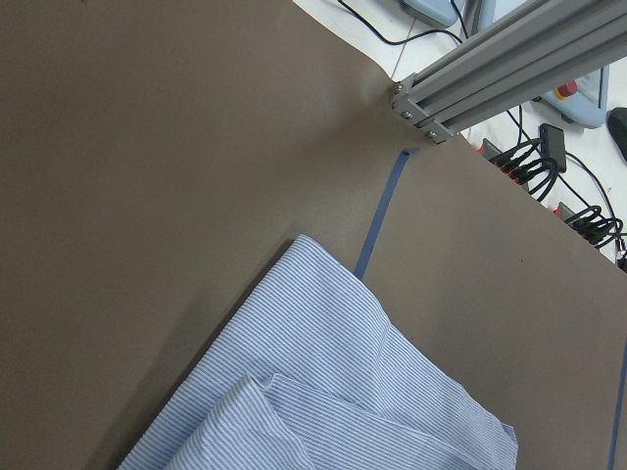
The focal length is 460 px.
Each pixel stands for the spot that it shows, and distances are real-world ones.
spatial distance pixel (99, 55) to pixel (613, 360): 624 millimetres
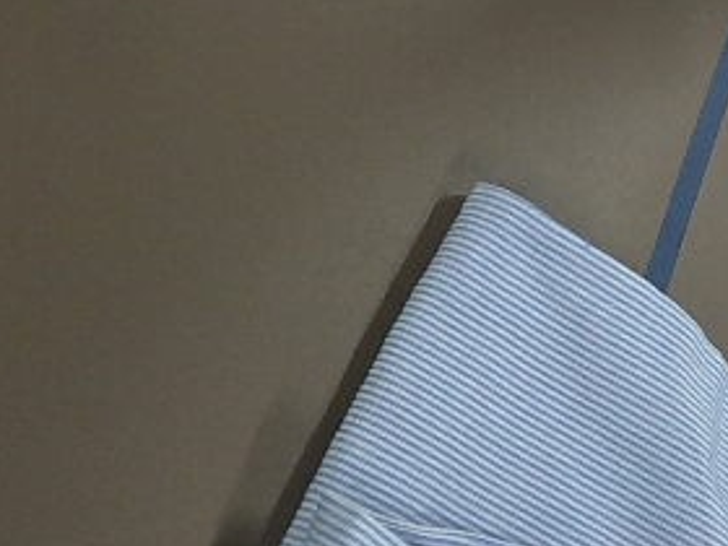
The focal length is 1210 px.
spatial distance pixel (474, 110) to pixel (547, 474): 116 millimetres
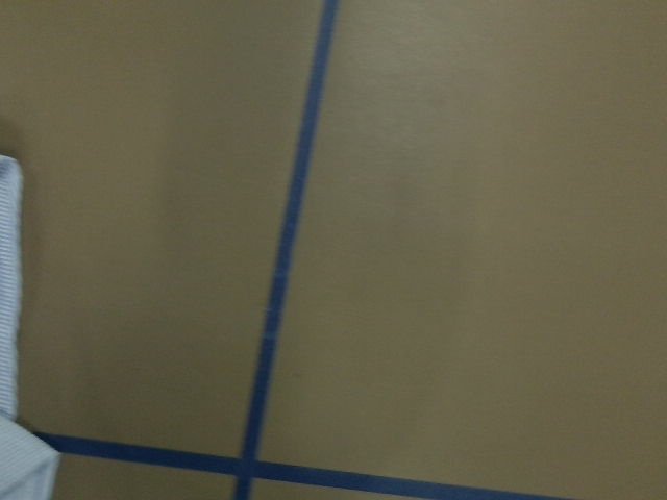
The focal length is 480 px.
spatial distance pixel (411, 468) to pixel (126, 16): 336 millimetres
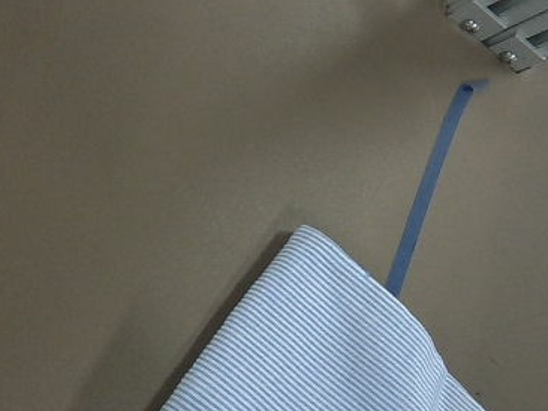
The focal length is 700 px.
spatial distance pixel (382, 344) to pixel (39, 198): 165 millimetres
